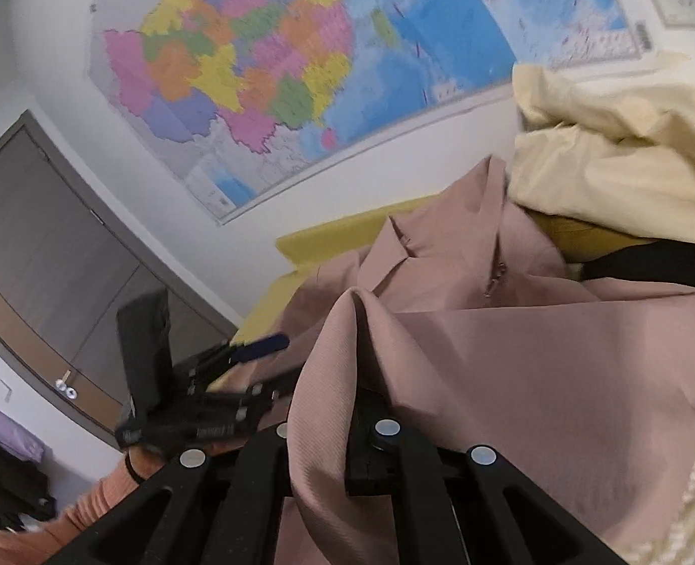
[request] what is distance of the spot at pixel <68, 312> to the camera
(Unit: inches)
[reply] 38.7 inches
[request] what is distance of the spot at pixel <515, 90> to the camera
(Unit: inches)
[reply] 8.0 inches
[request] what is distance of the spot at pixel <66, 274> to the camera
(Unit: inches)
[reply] 38.6 inches
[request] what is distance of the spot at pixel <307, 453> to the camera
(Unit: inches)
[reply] 2.8 inches
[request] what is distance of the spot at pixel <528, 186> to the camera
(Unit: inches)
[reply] 8.3 inches
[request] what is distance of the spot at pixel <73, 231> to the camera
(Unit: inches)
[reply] 39.3 inches
